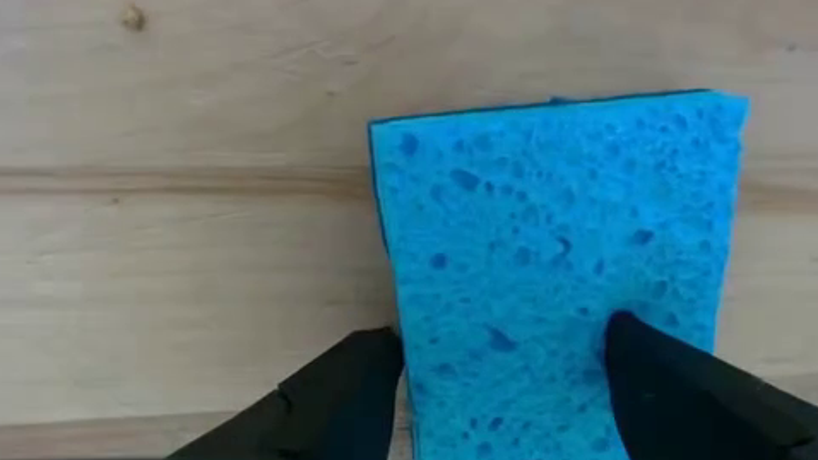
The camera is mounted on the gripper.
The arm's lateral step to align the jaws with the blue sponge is 0.9 centimeters to the right.
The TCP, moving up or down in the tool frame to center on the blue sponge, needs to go 2.9 centimeters up.
